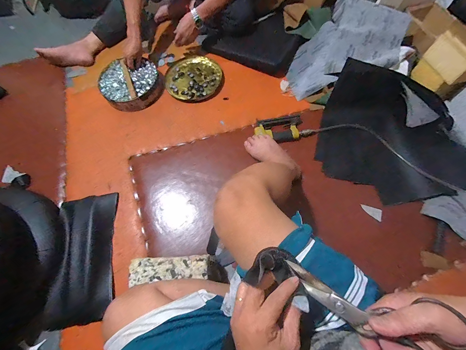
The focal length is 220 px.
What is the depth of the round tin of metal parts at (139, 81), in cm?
99.0
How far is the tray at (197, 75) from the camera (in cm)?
101.8
